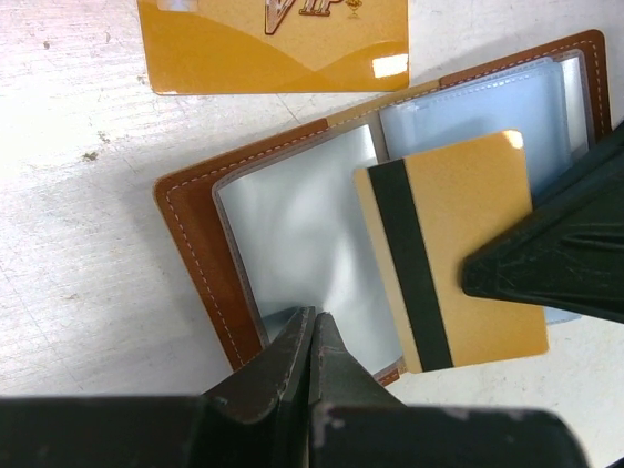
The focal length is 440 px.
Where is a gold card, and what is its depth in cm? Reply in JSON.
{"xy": [206, 47], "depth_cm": 12.5}
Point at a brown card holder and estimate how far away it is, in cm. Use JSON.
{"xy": [182, 193], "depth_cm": 12.9}
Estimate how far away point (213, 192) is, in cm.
13.0
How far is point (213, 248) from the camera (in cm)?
13.5
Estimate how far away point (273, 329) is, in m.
0.147
